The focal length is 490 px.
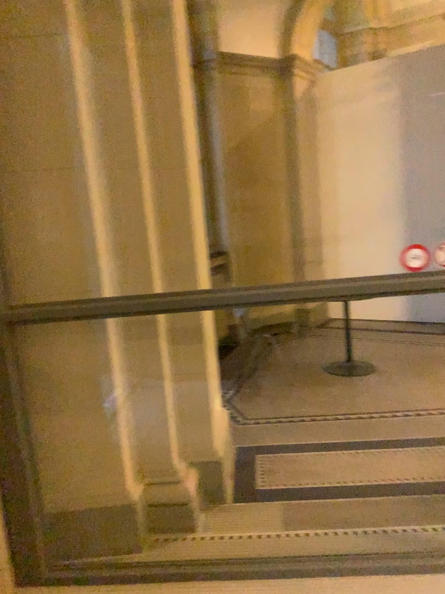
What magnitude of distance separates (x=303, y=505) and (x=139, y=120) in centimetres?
200

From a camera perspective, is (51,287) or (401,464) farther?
(401,464)

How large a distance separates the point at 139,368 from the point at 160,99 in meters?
1.27

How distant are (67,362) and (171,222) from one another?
0.81 metres

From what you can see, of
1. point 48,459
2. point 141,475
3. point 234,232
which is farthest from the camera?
point 141,475

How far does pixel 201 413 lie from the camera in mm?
2631

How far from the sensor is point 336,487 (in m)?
2.55

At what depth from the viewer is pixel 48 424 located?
2.15 m

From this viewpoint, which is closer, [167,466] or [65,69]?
[65,69]

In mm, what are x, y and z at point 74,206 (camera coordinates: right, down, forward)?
(-605, -344, 2020)

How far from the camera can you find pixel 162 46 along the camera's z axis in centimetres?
229

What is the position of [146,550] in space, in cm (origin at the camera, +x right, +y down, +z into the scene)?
(-33, 112, 213)

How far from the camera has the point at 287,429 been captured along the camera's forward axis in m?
3.26

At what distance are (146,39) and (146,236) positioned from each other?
92 centimetres

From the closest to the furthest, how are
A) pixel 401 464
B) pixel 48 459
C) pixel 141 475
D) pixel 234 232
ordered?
pixel 234 232, pixel 48 459, pixel 141 475, pixel 401 464

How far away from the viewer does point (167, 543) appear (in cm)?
219

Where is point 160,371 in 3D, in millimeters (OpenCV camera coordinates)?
(-298, 391, 2381)

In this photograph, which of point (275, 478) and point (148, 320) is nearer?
point (148, 320)

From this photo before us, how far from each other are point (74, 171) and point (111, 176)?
0.71ft

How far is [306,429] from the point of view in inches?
127

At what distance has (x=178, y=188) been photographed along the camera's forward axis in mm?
2348

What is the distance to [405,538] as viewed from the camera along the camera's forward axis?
2100mm

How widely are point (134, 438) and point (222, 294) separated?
36.9 inches
